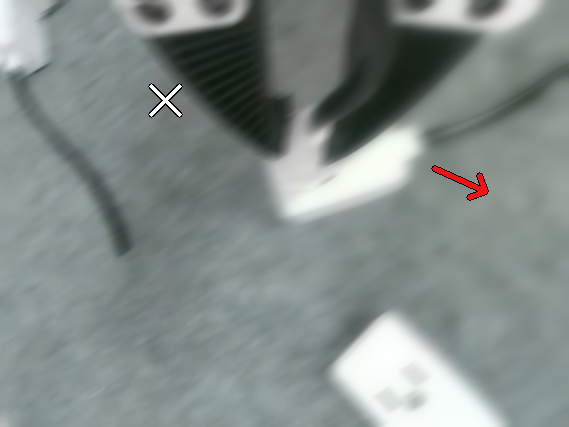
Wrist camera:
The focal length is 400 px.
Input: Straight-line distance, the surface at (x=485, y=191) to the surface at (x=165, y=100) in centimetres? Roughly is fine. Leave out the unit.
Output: 16
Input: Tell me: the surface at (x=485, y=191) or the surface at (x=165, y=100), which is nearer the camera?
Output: surface at (x=485, y=191)
